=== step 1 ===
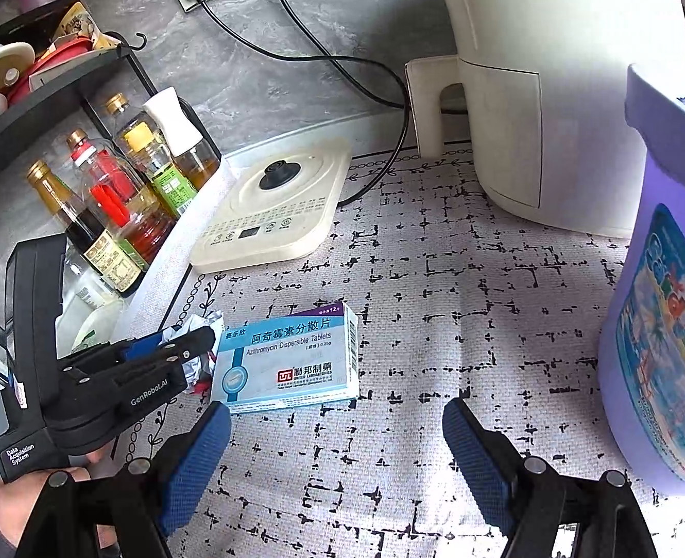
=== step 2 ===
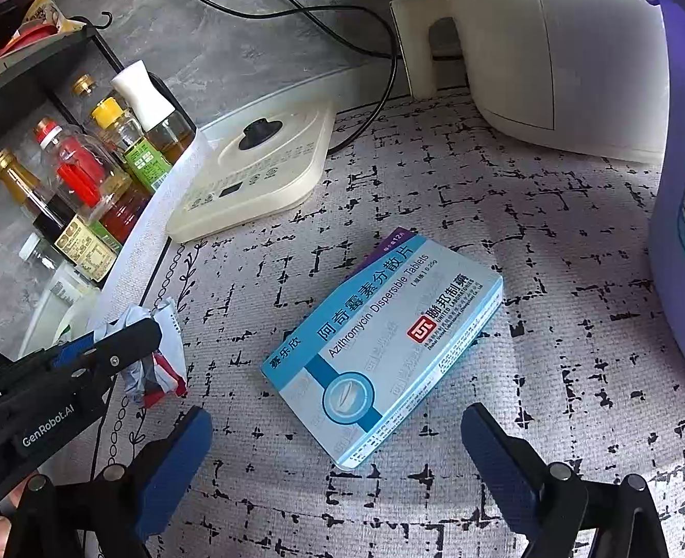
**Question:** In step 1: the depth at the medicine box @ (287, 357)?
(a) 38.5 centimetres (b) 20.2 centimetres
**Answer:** (b) 20.2 centimetres

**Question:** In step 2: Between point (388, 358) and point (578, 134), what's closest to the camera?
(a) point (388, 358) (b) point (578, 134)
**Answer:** (a) point (388, 358)

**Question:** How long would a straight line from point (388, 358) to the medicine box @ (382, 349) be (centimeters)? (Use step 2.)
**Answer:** 0.5 centimetres

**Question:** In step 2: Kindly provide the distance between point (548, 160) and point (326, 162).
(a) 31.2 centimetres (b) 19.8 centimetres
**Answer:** (b) 19.8 centimetres

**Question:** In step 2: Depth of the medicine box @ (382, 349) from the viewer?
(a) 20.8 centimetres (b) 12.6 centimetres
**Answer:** (b) 12.6 centimetres

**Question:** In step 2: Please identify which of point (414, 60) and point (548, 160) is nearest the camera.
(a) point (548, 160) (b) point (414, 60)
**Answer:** (a) point (548, 160)

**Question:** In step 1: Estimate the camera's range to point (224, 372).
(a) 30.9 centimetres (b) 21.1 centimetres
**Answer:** (b) 21.1 centimetres

